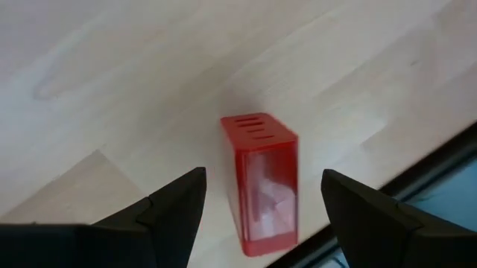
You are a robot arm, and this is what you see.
Relative to the gripper, the dark frame rail near <440, 161> is on the right.
Measured from the fingertips, the small red block near <261, 182> is 0.9 centimetres away.
The along-axis distance from the fingertips to the dark frame rail near <440, 161> works out to 6.4 centimetres.
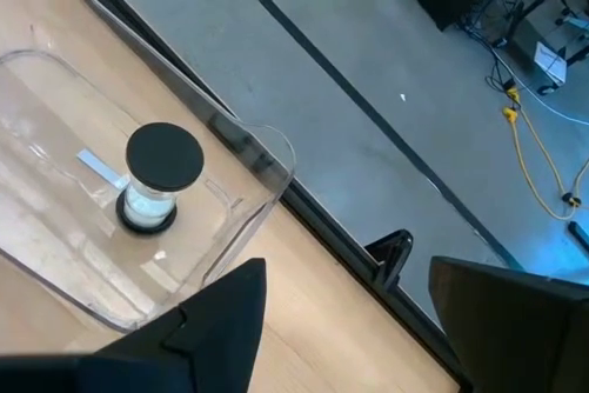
Relative to the gripper, the black-capped hourglass near <160, 177> is on the left.
The along-axis distance from the fingertips to the black-capped hourglass near <160, 177> works out to 13.0 centimetres.
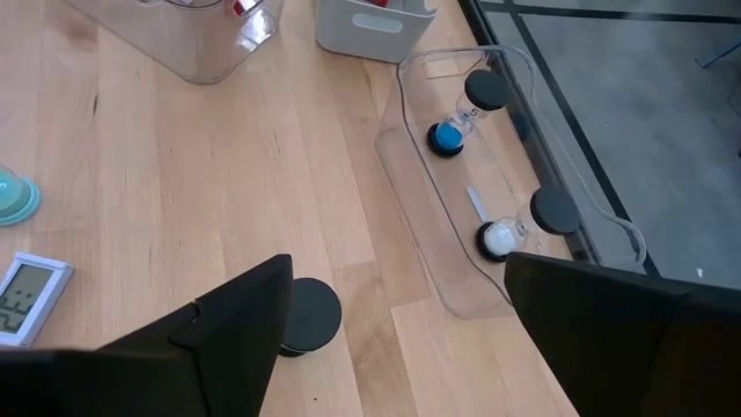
Relative to the gripper, the black-capped cylinder is on the left.
The along-axis distance from the fingertips to the black-capped cylinder works out to 10.5 centimetres.
